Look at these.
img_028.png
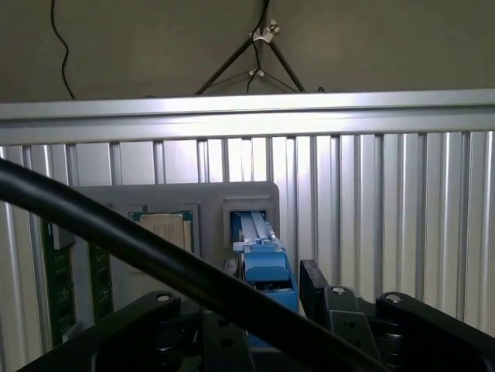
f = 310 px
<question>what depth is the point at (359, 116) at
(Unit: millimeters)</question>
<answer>275</answer>
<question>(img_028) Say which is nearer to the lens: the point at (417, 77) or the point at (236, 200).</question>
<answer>point at (236, 200)</answer>
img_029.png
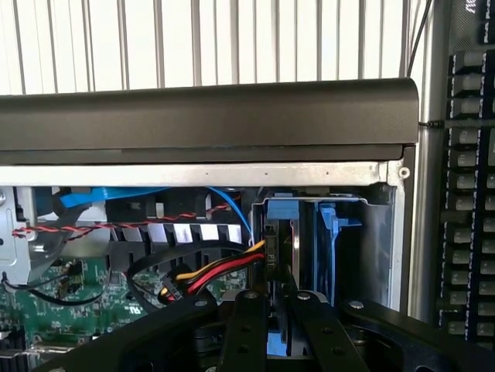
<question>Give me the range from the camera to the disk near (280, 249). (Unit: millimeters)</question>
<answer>168</answer>
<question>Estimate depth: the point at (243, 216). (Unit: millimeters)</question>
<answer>210</answer>
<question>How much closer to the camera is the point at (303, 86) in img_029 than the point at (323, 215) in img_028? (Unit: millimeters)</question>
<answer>139</answer>
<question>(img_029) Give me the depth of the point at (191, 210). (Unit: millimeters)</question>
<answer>216</answer>
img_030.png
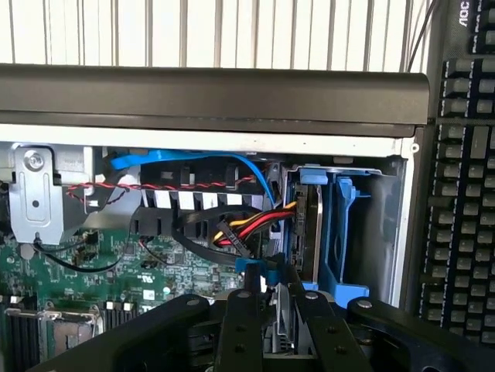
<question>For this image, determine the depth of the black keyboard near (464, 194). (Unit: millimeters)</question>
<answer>309</answer>
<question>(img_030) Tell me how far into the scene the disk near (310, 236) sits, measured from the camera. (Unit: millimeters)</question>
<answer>201</answer>
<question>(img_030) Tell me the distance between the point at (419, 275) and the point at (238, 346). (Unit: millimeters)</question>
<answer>331</answer>
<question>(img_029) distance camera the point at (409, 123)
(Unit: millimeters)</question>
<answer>131</answer>
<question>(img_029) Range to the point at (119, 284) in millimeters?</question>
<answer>332</answer>
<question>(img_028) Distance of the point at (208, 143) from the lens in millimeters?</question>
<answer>274</answer>
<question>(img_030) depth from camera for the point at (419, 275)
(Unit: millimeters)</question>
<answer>338</answer>
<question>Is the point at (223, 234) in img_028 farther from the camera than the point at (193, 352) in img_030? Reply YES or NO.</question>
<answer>YES</answer>
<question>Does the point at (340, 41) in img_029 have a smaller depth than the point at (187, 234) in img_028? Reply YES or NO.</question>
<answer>NO</answer>
